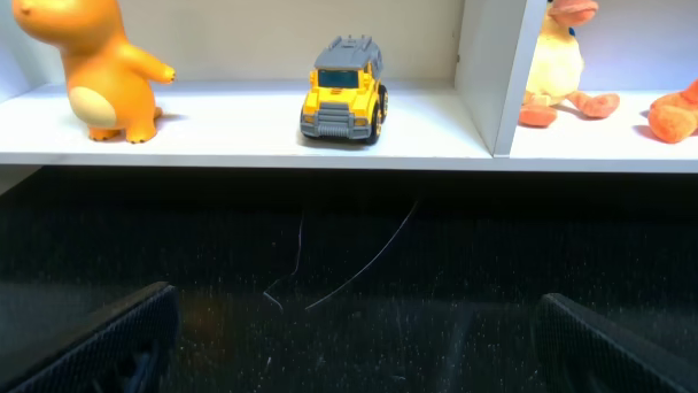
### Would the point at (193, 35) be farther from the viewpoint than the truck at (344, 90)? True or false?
True.

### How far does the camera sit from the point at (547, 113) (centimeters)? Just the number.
32.6

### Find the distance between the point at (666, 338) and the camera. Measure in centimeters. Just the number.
26.4

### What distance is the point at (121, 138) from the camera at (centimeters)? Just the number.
33.0

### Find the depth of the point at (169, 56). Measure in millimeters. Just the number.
459

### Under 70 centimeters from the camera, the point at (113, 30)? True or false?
True.

